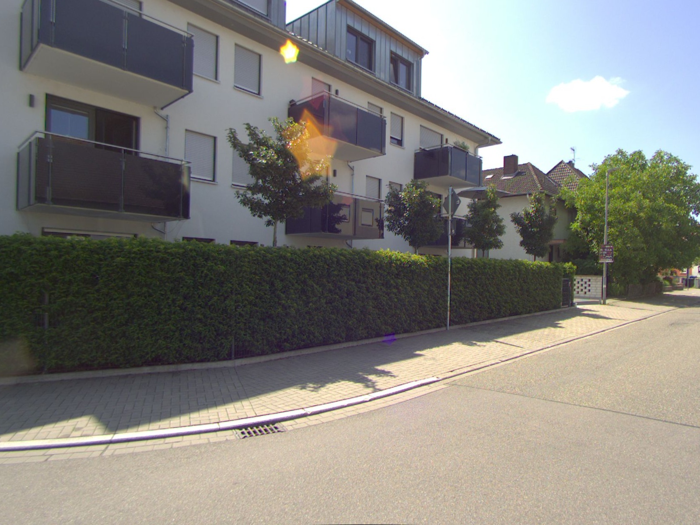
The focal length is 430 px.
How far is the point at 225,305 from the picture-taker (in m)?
7.11

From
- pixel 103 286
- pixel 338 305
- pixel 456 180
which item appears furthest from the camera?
pixel 456 180

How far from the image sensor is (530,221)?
18.1 meters

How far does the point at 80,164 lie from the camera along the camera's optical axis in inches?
335

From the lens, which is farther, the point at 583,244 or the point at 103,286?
the point at 583,244

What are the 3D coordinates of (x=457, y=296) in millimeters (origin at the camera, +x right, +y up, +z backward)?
(3022, -918, -11977)

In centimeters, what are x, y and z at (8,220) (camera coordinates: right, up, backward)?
(-700, 83, -915)

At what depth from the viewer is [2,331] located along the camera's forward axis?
19.9 ft

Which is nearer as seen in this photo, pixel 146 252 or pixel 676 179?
pixel 146 252

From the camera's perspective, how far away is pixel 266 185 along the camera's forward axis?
910 centimetres

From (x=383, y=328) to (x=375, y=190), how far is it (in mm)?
8568

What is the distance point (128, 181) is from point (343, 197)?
6.06 metres

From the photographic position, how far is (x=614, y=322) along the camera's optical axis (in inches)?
531

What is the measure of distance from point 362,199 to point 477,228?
14.1 ft

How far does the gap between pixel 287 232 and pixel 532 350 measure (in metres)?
8.38

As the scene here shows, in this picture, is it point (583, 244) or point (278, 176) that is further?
point (583, 244)

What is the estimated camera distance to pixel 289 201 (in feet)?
28.3

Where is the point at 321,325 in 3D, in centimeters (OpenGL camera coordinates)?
(-55, -119, -855)

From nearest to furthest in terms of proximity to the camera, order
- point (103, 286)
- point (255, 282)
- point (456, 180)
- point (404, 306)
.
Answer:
point (103, 286), point (255, 282), point (404, 306), point (456, 180)

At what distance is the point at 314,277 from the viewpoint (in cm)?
843

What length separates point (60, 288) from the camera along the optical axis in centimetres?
627

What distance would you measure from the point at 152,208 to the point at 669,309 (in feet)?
64.3

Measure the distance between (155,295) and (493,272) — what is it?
32.9ft
